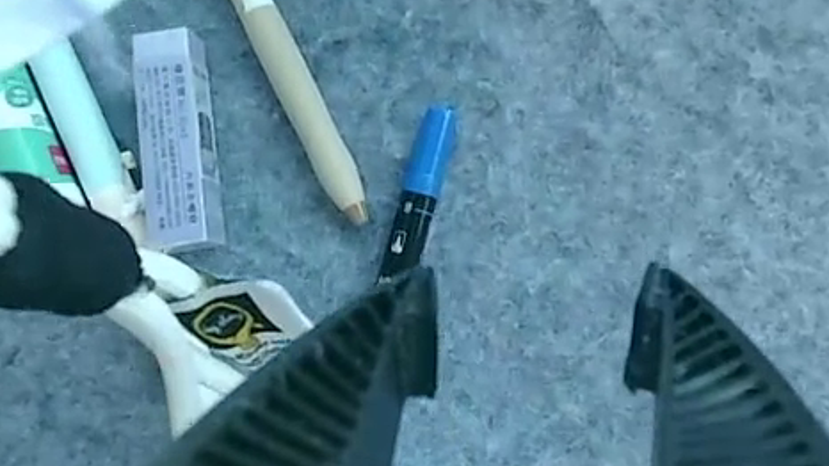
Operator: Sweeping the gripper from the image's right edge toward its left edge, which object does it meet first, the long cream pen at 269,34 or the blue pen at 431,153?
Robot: the blue pen
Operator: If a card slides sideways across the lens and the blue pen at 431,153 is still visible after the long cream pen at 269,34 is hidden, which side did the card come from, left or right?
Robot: left
